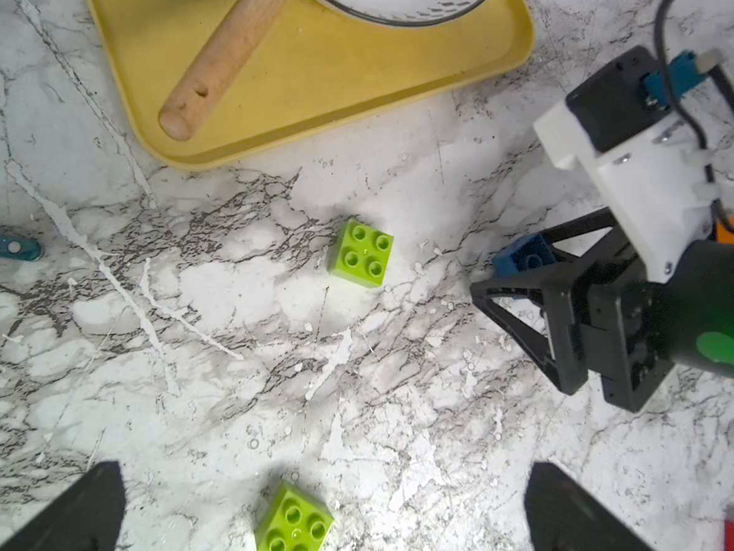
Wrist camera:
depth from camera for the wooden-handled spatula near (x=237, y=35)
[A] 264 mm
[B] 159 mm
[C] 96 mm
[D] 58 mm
[B]
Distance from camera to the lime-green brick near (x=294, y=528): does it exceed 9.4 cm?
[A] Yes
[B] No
[A]
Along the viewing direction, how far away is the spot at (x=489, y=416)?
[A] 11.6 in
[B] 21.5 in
[A]
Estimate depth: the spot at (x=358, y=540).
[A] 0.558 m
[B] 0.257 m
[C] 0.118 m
[B]
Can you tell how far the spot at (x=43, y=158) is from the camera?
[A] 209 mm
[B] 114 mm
[A]
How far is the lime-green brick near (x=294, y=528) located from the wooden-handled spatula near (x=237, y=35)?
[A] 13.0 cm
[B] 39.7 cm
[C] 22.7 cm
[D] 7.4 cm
[C]
